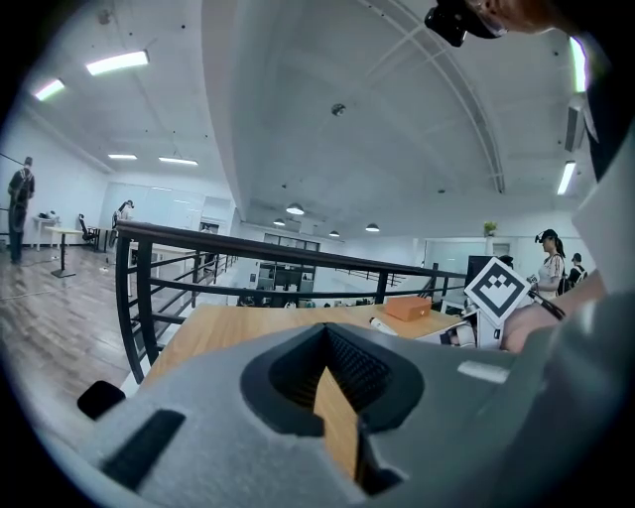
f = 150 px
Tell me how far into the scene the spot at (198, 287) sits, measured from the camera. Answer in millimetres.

It's about 546 mm away.

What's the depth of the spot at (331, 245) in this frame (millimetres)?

Maybe 7812 mm.

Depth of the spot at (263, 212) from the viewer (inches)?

It's 247.5 in away.

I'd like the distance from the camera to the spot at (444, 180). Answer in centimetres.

Looks like 324.7 cm.

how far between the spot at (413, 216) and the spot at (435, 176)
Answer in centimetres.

186.8 cm or so.

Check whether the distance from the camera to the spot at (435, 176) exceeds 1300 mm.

Yes

